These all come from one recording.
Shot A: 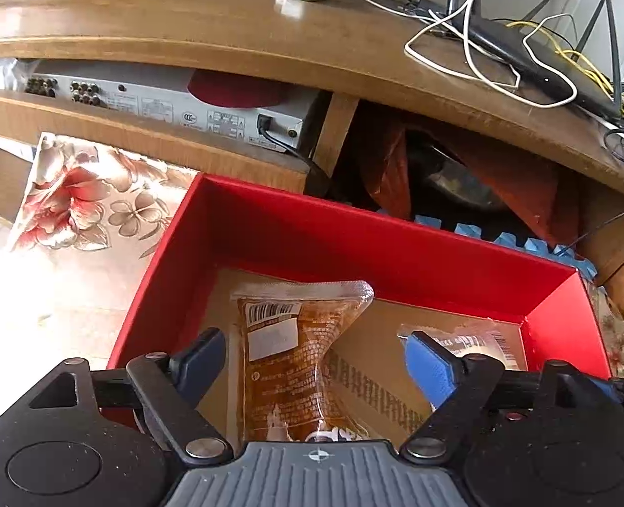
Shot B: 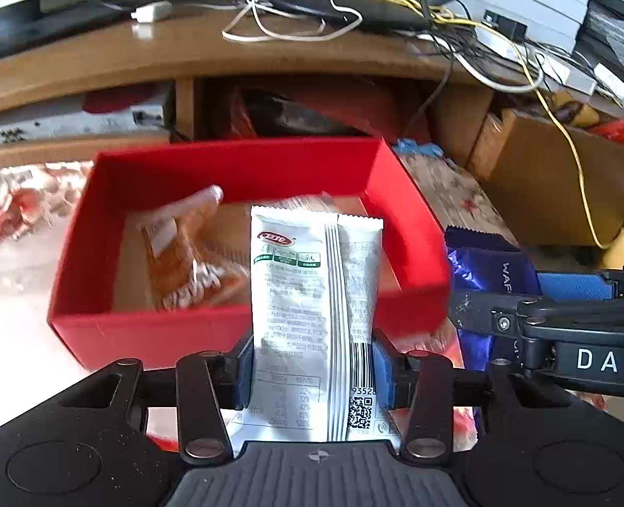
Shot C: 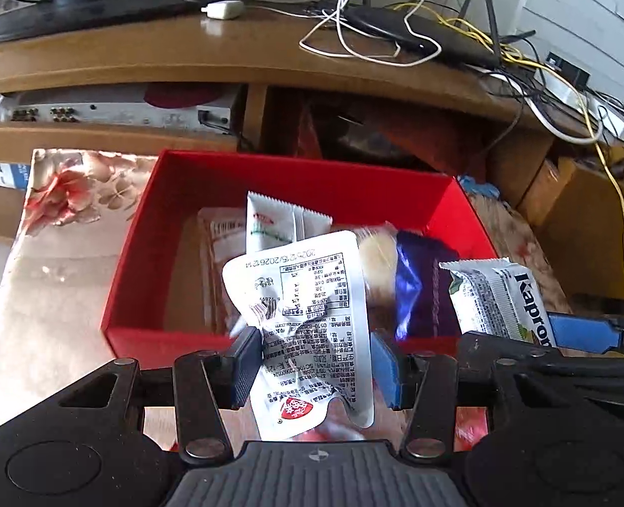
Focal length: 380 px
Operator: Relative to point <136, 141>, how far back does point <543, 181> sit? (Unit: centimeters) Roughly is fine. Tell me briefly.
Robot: About 14 centimeters.
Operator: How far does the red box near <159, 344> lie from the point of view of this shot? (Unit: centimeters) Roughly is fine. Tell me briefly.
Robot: About 19 centimeters.
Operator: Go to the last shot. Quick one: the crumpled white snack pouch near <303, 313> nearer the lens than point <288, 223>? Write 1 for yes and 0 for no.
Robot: 1
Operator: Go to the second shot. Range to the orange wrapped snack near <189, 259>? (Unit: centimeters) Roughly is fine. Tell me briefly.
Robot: Approximately 27 centimeters.
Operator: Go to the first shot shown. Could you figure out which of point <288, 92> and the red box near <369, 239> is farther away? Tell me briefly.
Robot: Probably point <288, 92>.
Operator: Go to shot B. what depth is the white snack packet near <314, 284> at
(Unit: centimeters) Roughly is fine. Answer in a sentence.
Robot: Its depth is about 14 centimeters.
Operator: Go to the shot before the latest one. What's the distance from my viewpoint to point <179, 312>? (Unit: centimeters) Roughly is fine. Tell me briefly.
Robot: 20 centimeters from the camera.
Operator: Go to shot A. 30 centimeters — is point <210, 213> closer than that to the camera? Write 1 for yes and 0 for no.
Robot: 1
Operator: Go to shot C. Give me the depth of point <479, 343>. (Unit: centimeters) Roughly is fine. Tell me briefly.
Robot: Around 14 centimeters.
